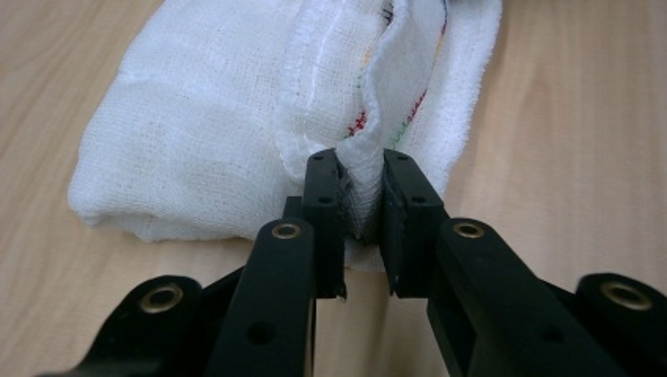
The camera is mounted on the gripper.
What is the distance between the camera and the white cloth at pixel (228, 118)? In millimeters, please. ~110mm
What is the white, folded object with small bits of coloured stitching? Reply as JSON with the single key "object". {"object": "cloth"}
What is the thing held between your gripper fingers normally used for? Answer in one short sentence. It is normally used for wiping or drying things.
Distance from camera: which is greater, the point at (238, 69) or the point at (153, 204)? the point at (238, 69)
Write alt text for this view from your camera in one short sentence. A black robot gripper pinches a folded white cloth on a light wood-grain surface.
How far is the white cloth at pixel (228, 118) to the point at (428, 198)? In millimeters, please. ~69mm
